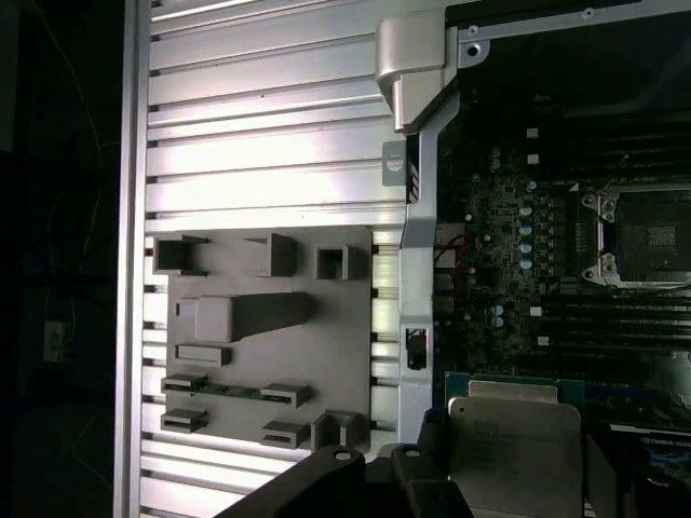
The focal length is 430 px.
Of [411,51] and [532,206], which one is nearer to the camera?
[411,51]

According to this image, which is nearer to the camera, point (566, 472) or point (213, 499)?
point (566, 472)

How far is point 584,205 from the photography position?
12.24 inches

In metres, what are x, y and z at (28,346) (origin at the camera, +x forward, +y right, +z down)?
(1.645, -1.224, 0.310)

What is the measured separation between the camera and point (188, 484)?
42.1cm

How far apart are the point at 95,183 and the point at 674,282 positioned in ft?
5.687

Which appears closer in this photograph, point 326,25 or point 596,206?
point 596,206

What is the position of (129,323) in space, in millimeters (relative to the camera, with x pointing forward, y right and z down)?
(449, -226, 59)

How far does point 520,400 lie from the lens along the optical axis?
153mm

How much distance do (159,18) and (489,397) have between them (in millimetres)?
504

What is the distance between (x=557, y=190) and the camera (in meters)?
0.317

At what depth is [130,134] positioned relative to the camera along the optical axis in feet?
1.509

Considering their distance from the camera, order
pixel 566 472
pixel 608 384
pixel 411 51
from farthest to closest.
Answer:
pixel 608 384, pixel 411 51, pixel 566 472

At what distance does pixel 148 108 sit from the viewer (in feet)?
1.505

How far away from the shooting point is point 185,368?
0.423 meters

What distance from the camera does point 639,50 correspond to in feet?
0.698

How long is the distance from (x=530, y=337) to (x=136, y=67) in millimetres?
476

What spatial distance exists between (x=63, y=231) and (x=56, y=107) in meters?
0.489

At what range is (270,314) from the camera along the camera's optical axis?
31.8 centimetres

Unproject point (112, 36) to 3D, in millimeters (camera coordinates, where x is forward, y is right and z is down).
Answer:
(1570, -856, -858)

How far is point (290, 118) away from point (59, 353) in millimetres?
1639

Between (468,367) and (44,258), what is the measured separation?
180.0 cm

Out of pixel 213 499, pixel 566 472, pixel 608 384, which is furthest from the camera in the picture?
pixel 213 499
